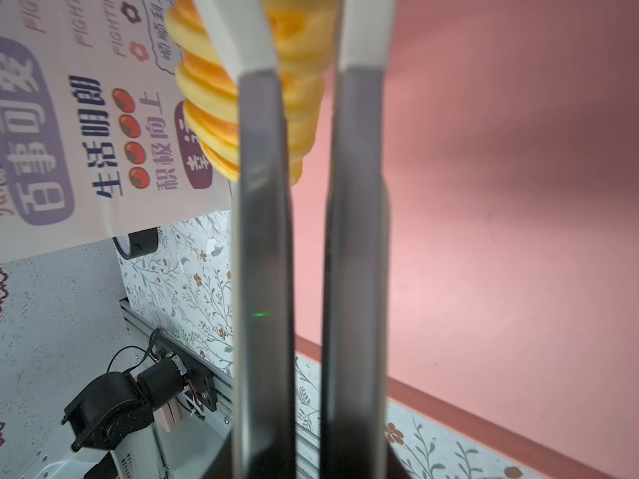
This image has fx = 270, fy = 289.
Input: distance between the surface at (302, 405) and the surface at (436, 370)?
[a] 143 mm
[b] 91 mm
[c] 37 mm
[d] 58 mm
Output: [a]
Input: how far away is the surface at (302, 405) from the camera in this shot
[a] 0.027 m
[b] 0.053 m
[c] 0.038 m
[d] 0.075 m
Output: [d]
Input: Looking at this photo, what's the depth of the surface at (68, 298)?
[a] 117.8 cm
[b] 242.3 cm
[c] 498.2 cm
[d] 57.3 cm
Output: [d]
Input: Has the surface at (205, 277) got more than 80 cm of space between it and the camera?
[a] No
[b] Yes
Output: [a]
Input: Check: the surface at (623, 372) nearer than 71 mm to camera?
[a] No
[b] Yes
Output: [a]
